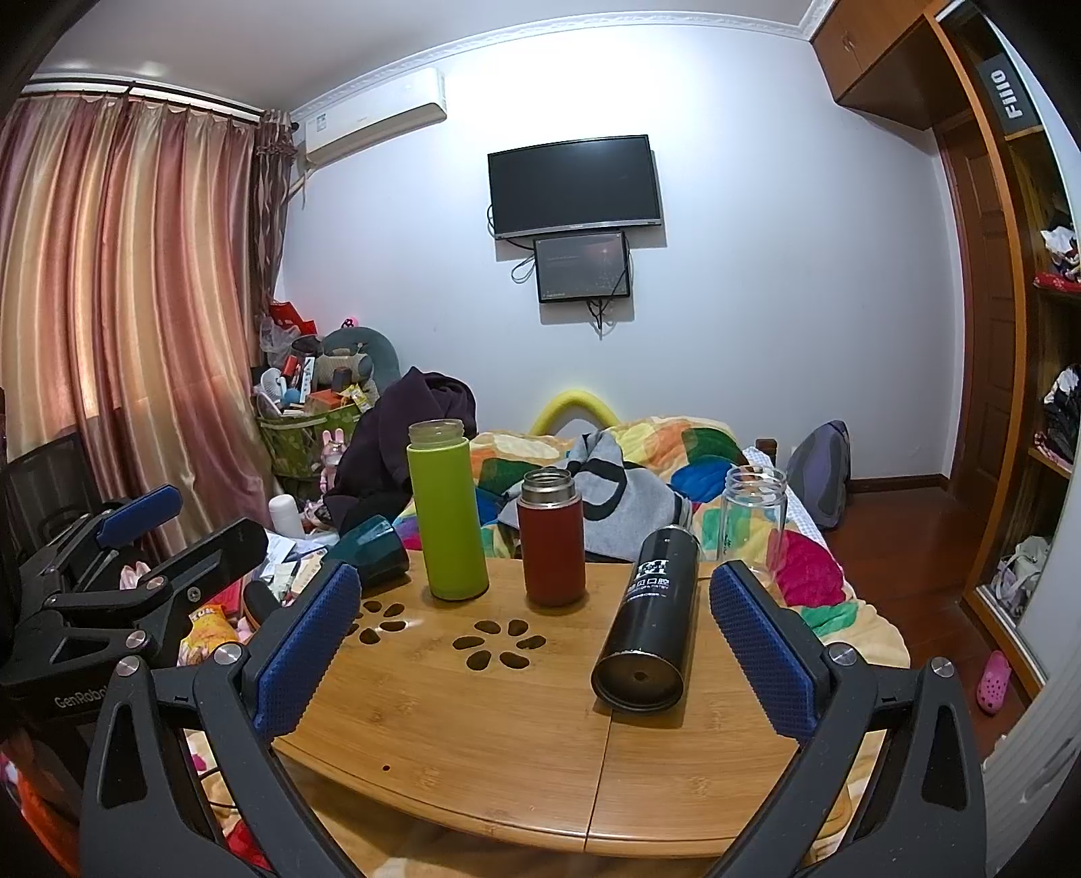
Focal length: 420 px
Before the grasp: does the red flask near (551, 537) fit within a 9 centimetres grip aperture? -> Yes
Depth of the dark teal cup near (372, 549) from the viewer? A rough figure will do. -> About 43 centimetres
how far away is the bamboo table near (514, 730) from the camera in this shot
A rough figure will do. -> About 24 centimetres
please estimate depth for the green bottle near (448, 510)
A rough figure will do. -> About 39 centimetres
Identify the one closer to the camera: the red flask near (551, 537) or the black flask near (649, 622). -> The black flask
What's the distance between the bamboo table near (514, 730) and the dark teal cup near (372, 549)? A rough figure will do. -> About 26 centimetres
